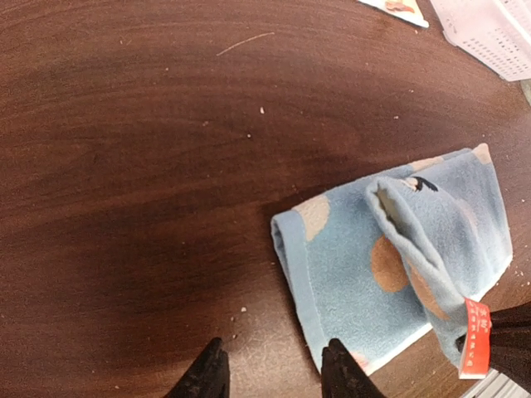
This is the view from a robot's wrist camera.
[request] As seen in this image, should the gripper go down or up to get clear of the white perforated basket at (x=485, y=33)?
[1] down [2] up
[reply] 1
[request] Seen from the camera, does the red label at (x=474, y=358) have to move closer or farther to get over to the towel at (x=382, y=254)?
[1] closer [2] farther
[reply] 2
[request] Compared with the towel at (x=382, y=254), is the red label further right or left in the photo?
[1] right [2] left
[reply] 1
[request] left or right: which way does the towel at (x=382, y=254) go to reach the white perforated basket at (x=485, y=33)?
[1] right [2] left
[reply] 1
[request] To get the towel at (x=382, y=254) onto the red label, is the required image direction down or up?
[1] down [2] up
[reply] 1
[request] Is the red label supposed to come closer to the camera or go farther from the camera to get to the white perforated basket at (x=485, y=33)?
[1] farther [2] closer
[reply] 1
